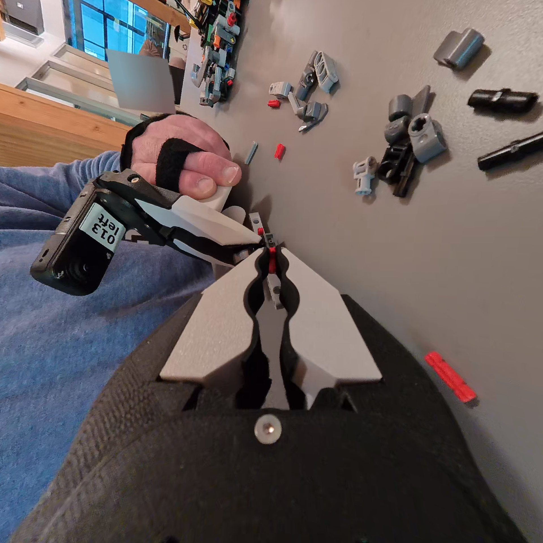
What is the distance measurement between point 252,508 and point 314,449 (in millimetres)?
15

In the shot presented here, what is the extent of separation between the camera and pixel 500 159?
67 mm

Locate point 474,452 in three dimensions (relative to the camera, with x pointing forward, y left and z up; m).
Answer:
(0.071, -0.063, -0.057)

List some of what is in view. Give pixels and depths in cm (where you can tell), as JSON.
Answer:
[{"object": "table", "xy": [382, 264], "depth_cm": 10.1}, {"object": "red pin", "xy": [272, 258]}]

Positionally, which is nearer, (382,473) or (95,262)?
(382,473)

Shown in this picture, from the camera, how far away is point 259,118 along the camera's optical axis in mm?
213

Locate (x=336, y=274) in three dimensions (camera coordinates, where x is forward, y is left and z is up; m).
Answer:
(0.123, -0.035, -0.002)

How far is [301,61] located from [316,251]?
13.7 centimetres

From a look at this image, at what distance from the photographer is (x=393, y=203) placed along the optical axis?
0.322ft

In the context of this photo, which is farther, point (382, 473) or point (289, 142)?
point (289, 142)

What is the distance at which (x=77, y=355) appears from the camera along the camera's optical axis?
19.7 cm

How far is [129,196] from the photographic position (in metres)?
0.17

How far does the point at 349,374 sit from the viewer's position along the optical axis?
0.06 meters

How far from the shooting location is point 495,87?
0.234 feet

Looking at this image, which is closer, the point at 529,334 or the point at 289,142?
the point at 529,334

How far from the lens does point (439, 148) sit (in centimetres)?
8.0

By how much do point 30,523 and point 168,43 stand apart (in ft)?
19.84

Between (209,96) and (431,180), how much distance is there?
0.35 meters
